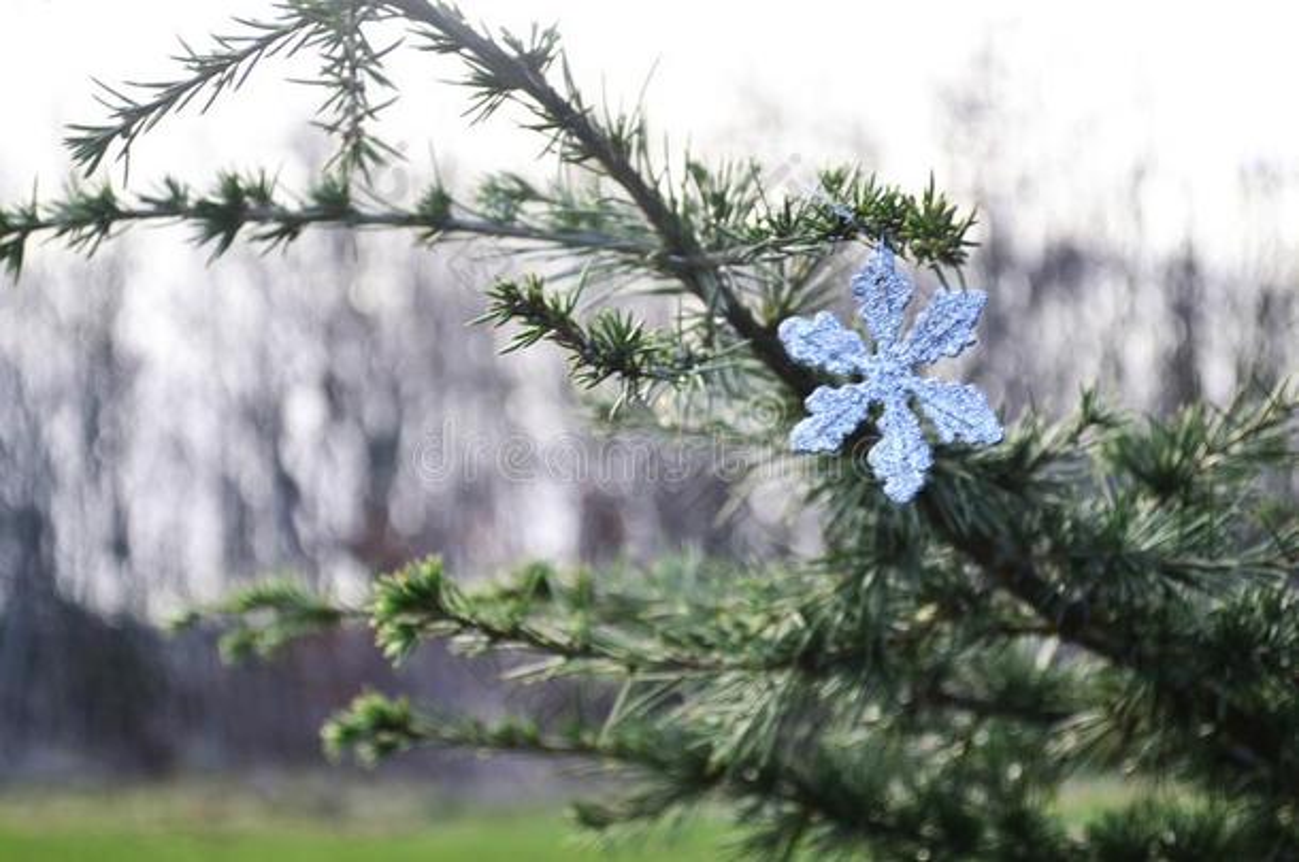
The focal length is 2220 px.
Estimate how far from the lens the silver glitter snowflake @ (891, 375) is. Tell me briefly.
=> It's 74.0 centimetres away.
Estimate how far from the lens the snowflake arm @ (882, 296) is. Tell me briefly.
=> It's 74.0 centimetres away.
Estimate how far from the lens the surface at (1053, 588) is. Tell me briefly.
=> It's 89.5 centimetres away.
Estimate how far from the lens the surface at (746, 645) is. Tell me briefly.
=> It's 91.4 centimetres away.
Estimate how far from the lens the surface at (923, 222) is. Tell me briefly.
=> It's 71.3 centimetres away.
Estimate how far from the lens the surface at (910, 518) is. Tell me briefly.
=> It's 87.1 centimetres away.
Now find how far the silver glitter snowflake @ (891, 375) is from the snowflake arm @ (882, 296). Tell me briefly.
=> I get 2.6 centimetres.
